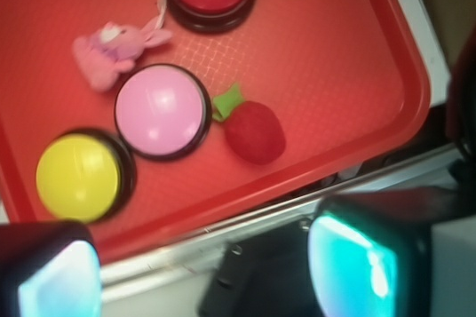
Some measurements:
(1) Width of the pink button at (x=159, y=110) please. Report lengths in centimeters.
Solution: 7.7 cm.
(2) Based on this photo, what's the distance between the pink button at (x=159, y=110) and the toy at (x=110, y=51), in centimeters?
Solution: 6.6 cm.
